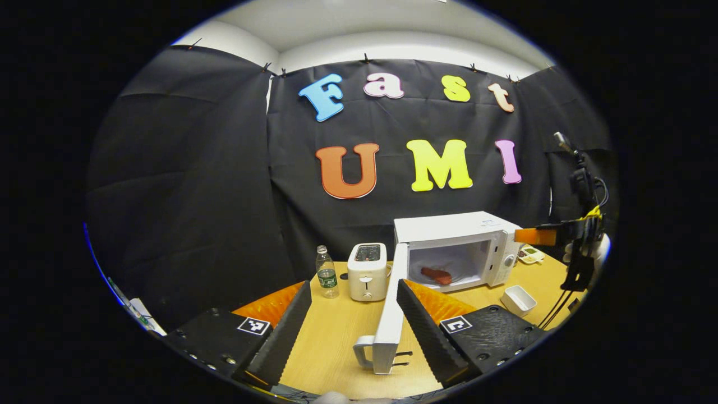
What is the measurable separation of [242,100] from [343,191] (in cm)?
76.1

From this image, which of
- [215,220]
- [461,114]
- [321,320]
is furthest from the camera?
[461,114]

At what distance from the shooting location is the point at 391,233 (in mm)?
853

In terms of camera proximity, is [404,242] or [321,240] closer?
[404,242]

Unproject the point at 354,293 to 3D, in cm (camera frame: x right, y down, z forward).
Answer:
(-0.7, 31.1, 48.9)

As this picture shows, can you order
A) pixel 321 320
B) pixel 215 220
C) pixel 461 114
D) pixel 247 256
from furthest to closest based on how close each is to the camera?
pixel 461 114, pixel 247 256, pixel 215 220, pixel 321 320

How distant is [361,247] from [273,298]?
533 millimetres

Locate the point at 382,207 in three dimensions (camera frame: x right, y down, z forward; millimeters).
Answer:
(126, 18, 849)

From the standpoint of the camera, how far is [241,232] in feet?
2.132

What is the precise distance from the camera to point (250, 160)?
0.689 meters

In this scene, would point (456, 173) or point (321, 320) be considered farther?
point (456, 173)

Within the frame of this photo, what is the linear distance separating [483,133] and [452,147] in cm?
25.9

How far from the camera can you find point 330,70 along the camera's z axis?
0.778m

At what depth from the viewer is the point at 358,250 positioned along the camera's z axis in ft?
1.935

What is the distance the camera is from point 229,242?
60.2 centimetres

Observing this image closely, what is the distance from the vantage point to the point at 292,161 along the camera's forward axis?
0.808 meters

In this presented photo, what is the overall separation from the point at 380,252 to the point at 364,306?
0.207 metres

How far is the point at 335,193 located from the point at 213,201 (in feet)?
1.834

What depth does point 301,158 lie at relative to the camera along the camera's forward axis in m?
0.815

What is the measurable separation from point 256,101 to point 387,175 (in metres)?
0.814

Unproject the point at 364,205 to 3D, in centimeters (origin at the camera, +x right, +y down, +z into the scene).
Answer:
(3.9, 0.8, 85.0)

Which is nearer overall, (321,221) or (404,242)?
(404,242)

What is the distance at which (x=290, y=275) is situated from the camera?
0.822 meters
